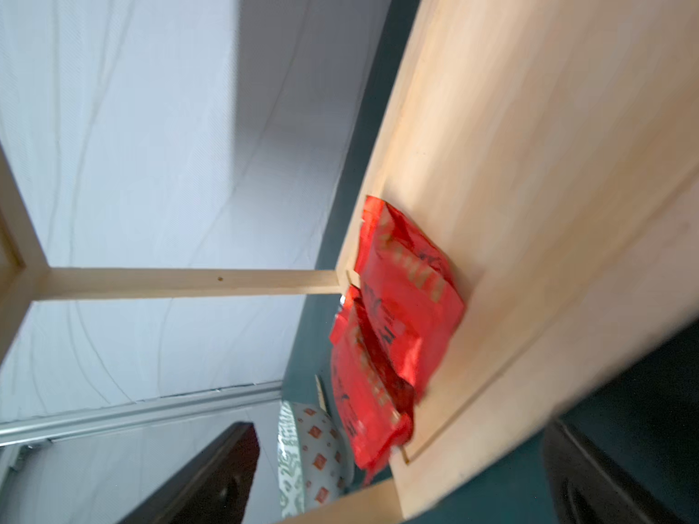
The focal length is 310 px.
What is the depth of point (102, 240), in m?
0.334
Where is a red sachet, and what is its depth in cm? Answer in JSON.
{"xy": [415, 305], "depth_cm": 14.2}
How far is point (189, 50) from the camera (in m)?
0.255
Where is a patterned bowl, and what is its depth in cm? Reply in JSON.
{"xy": [315, 458], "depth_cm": 25.3}
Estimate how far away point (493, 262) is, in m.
0.126
